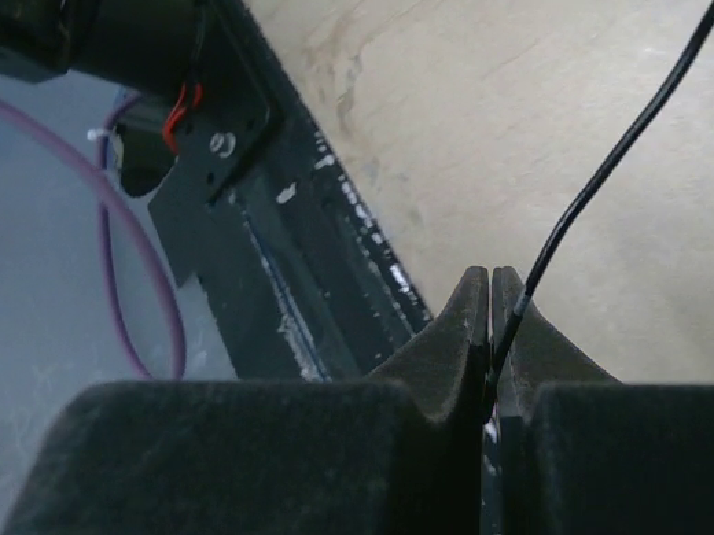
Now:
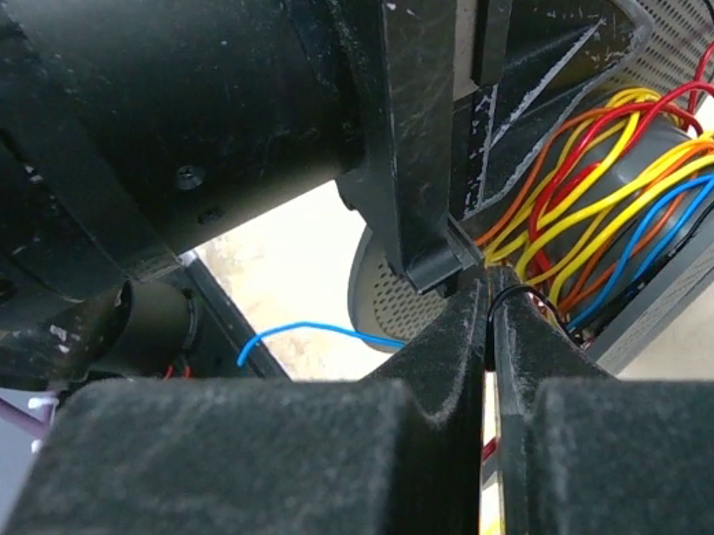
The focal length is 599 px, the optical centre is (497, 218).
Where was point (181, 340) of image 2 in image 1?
[188, 51]
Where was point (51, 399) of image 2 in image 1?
[104, 131]
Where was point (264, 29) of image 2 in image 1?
out of view
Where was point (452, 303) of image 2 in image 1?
on the gripper
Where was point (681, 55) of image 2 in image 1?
out of view
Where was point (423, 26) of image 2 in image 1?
out of view
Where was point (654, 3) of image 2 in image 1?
out of view
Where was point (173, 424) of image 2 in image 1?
on the gripper
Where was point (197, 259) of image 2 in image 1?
out of view
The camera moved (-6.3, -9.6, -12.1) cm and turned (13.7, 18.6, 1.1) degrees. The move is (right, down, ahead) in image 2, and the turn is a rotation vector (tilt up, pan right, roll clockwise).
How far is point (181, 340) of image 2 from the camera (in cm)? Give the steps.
In image 1: (188, 51)
Lens distortion: small
Without the rotation = (188, 51) rotated by (-13.7, -18.6, -1.1) degrees = (-101, 185)
Disparity in x = -101 − 181 = -282 px
Pixels from centre = -101 − 497 = -598 px
Depth = (focal length × move right − pixels from centre × move ahead) ÷ disparity = (599 × (-6.3) − (-598) × (-12.1)) ÷ (-282) = (-3773.7 − 7235.8) ÷ (-282) = -11009.5 ÷ (-282) = 39.0 cm
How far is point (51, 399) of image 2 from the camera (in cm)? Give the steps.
In image 1: (104, 131)
Lens distortion: too large to triangulate
Estimated depth ≈ 40.7 cm
